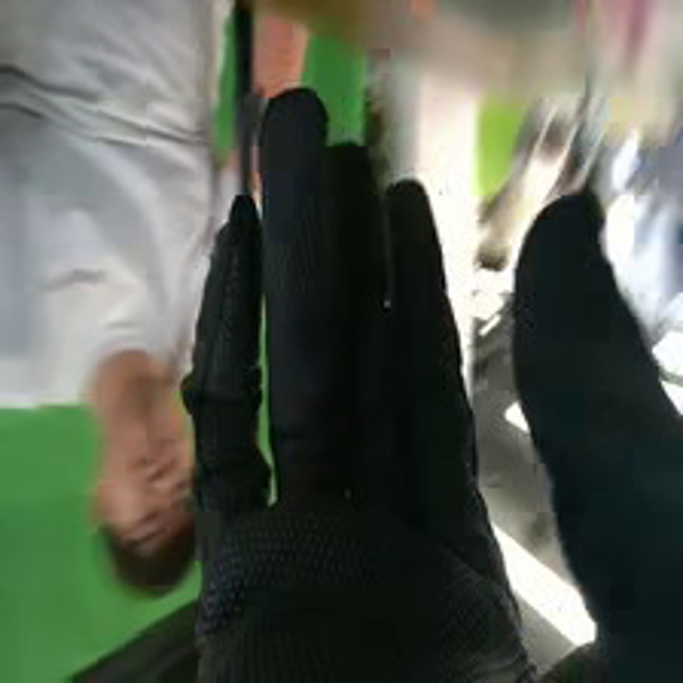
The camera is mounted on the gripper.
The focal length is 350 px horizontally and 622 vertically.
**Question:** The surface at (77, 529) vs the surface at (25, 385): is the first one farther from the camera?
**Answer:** yes

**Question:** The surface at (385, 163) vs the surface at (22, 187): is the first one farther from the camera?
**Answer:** yes

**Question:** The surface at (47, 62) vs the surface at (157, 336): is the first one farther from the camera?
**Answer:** no

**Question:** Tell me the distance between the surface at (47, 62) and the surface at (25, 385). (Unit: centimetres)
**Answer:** around 28.7 cm

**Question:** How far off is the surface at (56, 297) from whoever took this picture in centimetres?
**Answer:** around 53.9 cm

